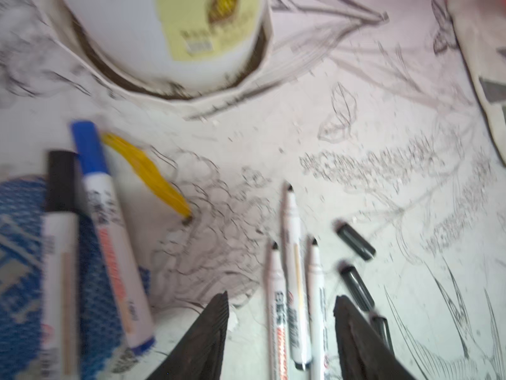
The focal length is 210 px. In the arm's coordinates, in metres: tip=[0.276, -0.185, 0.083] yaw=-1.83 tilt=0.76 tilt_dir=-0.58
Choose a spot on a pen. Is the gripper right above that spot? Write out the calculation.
Pen: pixel (296, 273)
Where the gripper would land: (251, 281)
Error right in the picture: about 0.033 m
Error up in the picture: about 0.005 m
Picture right, in the arm's axes = (cos(yaw), sin(yaw)) = (cos(-1.83), sin(-1.83)) = (-0.256, -0.967)
Picture up, in the arm's axes = (-sin(yaw), cos(yaw)) = (0.967, -0.256)
Move = error right * picture right + error up * picture up = 0.033 * (-0.256, -0.967) + 0.005 * (0.967, -0.256) = (-0.004, -0.033) m
Goal = tip + move = (0.276, -0.185) + (-0.004, -0.033) = (0.272, -0.218) m
Length of the move = sqrt((-0.004)^2 + (-0.033)^2) = 0.033 m
Lined up (within 0.02 m)? 0.033 >= 0.02, so no
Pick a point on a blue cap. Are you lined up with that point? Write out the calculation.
Blue cap: pixel (87, 139)
Where the gripper would land: (251, 281)
Error right in the picture: about -0.109 m
Error up in the picture: about 0.086 m
Picture right, in the arm's axes = (cos(yaw), sin(yaw)) = (cos(-1.83), sin(-1.83)) = (-0.256, -0.967)
Picture up, in the arm's axes = (-sin(yaw), cos(yaw)) = (0.967, -0.256)
Move = error right * picture right + error up * picture up = -0.109 * (-0.256, -0.967) + 0.086 * (0.967, -0.256) = (0.111, 0.083) m
Goal = tip + move = (0.276, -0.185) + (0.111, 0.083) = (0.387, -0.102) m
Length of the move = sqrt(0.111^2 + 0.083^2) = 0.139 m
Lined up (within 0.02 m)? 0.139 >= 0.02, so no
